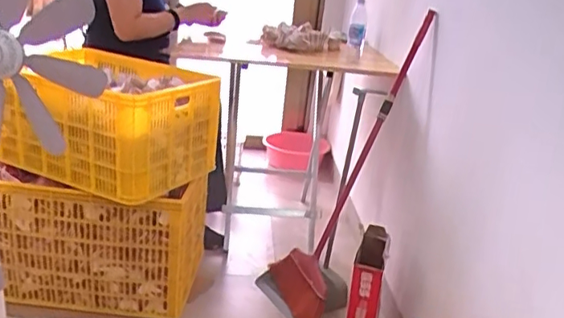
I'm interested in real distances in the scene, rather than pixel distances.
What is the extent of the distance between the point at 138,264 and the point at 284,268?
22.29 inches

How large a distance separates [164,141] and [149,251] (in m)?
0.332

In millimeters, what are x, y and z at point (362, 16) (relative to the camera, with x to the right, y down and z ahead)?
(336, -592, 2330)

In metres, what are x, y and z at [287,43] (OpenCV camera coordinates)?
(0.018, -0.393, 1.911)

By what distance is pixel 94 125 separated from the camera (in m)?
1.417

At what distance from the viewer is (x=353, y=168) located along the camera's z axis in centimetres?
225.9

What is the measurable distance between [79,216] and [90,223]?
36mm

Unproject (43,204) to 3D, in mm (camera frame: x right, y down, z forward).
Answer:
(-667, 128, 1561)

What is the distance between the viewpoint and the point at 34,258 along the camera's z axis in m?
1.627

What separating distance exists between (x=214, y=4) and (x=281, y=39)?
1.136 feet

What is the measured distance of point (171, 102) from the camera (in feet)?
4.954

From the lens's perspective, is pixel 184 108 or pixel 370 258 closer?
pixel 184 108

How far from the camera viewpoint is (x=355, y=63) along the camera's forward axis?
2454mm

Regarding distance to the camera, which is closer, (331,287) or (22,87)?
(22,87)

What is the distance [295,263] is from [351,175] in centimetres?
48.7

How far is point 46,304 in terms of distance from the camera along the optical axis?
1.672 meters

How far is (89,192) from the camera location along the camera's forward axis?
1533 mm

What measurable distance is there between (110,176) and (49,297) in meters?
0.497

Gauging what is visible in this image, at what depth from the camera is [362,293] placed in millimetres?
1699

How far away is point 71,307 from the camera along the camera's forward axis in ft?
5.537

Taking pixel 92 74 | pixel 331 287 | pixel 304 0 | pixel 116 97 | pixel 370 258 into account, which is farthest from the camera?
pixel 304 0

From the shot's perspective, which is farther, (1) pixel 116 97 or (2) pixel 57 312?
(2) pixel 57 312

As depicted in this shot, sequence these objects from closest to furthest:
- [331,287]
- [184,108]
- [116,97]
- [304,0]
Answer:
1. [116,97]
2. [184,108]
3. [331,287]
4. [304,0]
